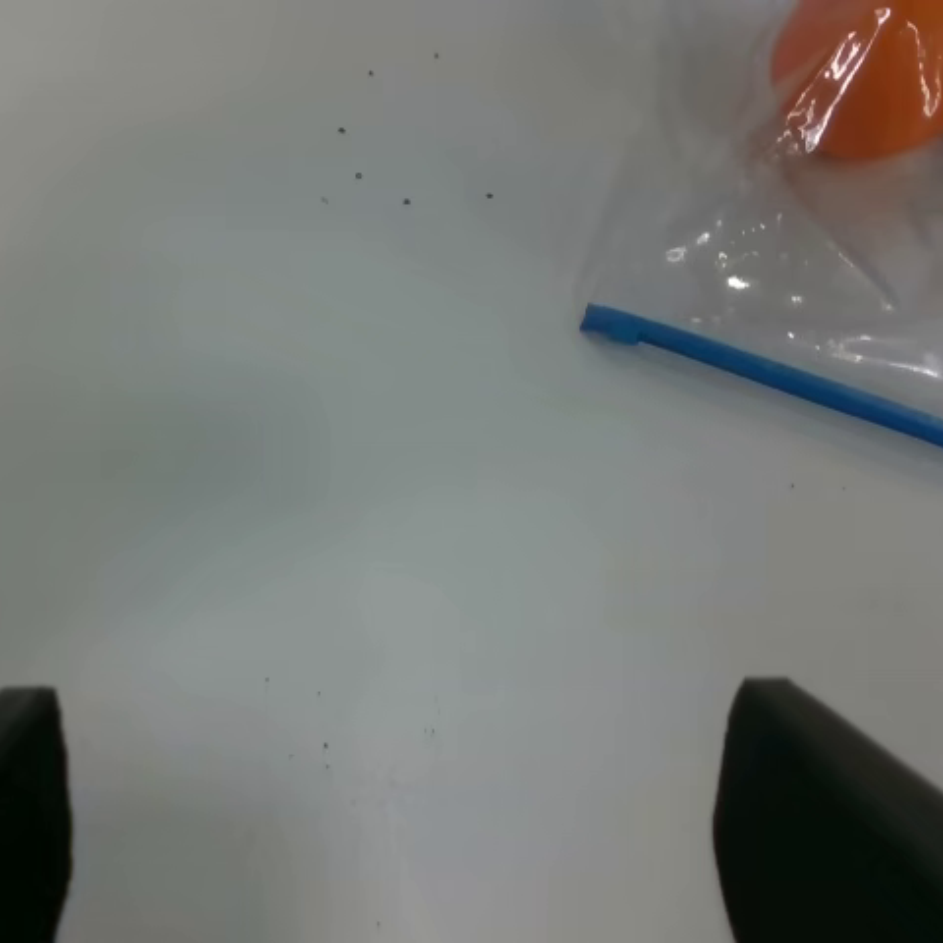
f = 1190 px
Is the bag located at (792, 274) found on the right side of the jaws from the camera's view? Yes
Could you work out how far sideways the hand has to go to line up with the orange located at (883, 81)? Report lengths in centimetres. Right 20.5 cm
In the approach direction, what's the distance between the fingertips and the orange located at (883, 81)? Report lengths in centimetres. 39.6 cm
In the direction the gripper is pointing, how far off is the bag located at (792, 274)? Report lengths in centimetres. 35.9 cm
